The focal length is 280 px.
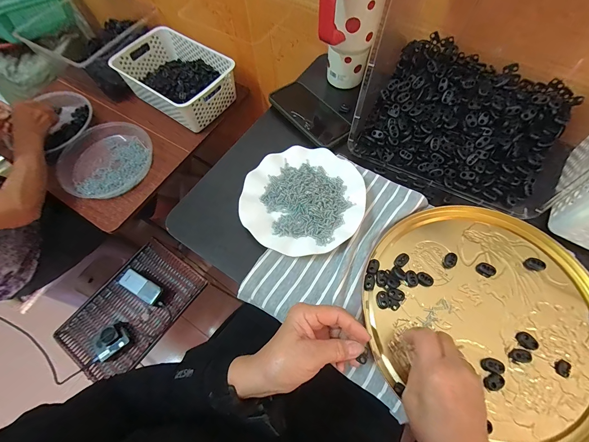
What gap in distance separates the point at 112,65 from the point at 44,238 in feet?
1.707

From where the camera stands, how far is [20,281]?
751mm

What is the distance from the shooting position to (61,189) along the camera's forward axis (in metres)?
0.677

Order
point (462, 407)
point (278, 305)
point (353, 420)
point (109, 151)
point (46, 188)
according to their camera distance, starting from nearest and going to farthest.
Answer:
point (462, 407), point (278, 305), point (353, 420), point (46, 188), point (109, 151)

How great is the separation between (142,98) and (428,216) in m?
0.832

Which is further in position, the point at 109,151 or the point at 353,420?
the point at 109,151

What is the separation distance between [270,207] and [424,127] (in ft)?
0.874

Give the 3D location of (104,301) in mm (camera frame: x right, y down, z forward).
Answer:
(-568, 242, 830)

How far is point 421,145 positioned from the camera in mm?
436

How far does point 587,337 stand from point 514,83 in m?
0.355

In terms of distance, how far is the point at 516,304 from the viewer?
35.8cm

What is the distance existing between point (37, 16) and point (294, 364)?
1.379m

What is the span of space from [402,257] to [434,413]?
0.188 m

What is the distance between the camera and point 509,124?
408 millimetres

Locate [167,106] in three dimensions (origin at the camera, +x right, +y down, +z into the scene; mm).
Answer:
(-353, -317, 767)

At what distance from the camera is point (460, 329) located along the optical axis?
35.1 cm

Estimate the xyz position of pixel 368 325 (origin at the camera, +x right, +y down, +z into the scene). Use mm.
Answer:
(95, 135, 358)

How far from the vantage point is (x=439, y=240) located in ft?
1.311

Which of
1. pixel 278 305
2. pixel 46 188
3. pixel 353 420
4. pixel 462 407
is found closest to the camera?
pixel 462 407

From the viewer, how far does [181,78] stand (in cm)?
79.0

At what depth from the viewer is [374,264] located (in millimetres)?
390

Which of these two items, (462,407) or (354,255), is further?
(354,255)
